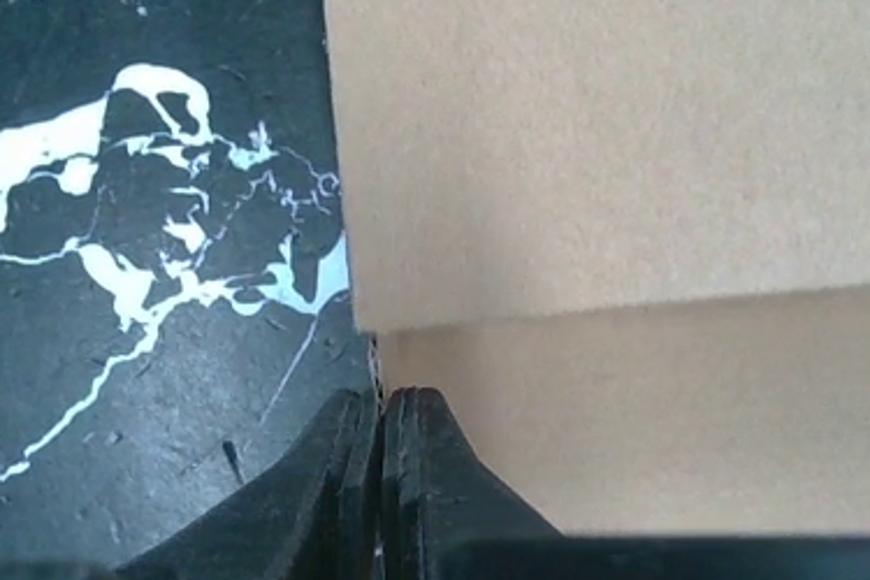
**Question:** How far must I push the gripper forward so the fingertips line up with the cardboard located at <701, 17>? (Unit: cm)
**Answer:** The cardboard located at <701, 17>: 2.6 centimeters.

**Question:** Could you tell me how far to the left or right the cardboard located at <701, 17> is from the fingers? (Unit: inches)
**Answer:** Something like 1.8 inches to the right.

